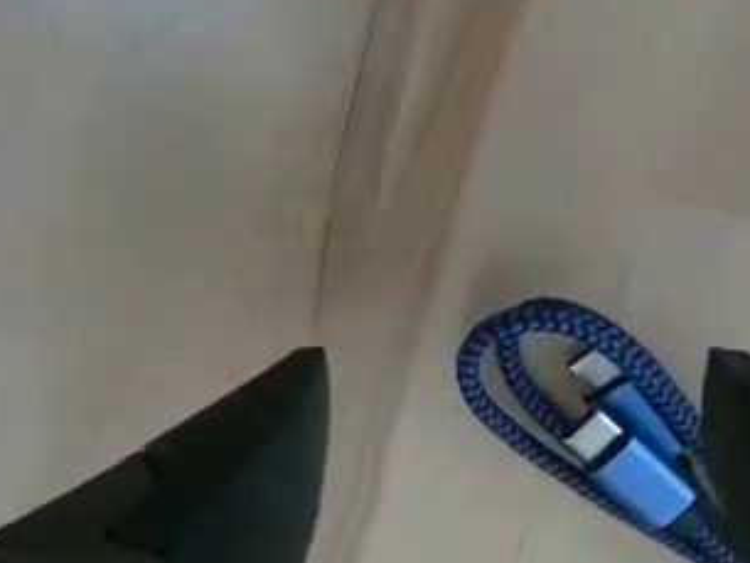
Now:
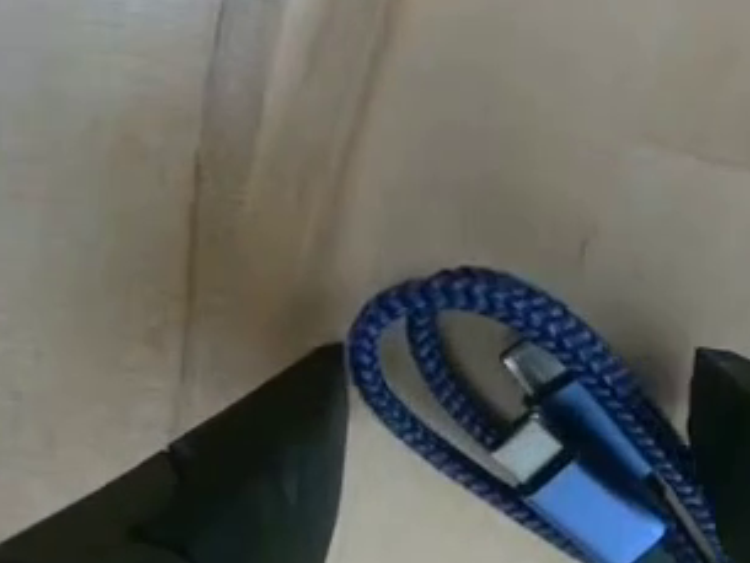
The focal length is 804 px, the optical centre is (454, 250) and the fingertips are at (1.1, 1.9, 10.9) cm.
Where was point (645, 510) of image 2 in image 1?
[681, 480]
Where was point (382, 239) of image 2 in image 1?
[474, 275]
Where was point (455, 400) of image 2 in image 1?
[531, 400]
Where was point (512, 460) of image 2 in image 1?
[580, 446]
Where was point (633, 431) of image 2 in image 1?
[672, 420]
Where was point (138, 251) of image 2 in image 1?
[277, 292]
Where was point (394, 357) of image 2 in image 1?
[489, 369]
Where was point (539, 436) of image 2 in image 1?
[601, 426]
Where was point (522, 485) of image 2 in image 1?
[587, 464]
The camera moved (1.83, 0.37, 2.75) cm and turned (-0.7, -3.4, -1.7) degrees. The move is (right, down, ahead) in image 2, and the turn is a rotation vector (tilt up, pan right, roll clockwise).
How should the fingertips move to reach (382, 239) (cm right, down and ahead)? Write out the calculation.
In image 1: (474, 275)
Lens distortion: small
Without the rotation = (474, 275) rotated by (0.7, 3.4, 1.7) degrees = (521, 267)
Parallax in x = 521 - 382 = 139 px
Pixels from centre = 521 - 454 = 67 px
Depth = (focal length · move right - pixels from centre · move ahead) / parallax = (804 · 1.83 - 67 · 2.75) / 139 = (1471.32 - 184.25) / 139 = 1287.07 / 139 = 9.3 cm
Right of the camera = (x - centre x) · depth / focal length = (382 - 454) · 9.3 / 804 = -0.8 cm
Down from the camera = (y - centre y) · depth / focal length = (239 - 250) · 9.3 / 804 = -0.1 cm
From the fingertips = (right, down, depth) - fingertips = (-0.8, -0.1, 9.3) - (1.1, 1.9, 10.9) = (-1.9, -2.0, -1.6) cm
Between the fingers? no
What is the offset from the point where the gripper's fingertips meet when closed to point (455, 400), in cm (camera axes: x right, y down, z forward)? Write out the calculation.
In image 1: (531, 400)
Lens distortion: small
Without the rotation = (531, 400) rotated by (0.7, 3.4, 1.7) degrees = (575, 394)
Parallax in x = 575 - 455 = 120 px
Pixels from centre = 575 - 454 = 121 px
Depth = (focal length · move right - pixels from centre · move ahead) / parallax = (804 · 1.83 - 121 · 2.75) / 120 = (1471.32 - 332.75) / 120 = 1138.57 / 120 = 9.5 cm
Right of the camera = (x - centre x) · depth / focal length = (455 - 454) · 9.5 / 804 = 0.0 cm
Down from the camera = (y - centre y) · depth / focal length = (400 - 250) · 9.5 / 804 = 1.8 cm
From the fingertips = (right, down, depth) - fingertips = (0.0, 1.8, 9.5) - (1.1, 1.9, 10.9) = (-1.1, -0.1, -1.4) cm
Between the fingers? yes
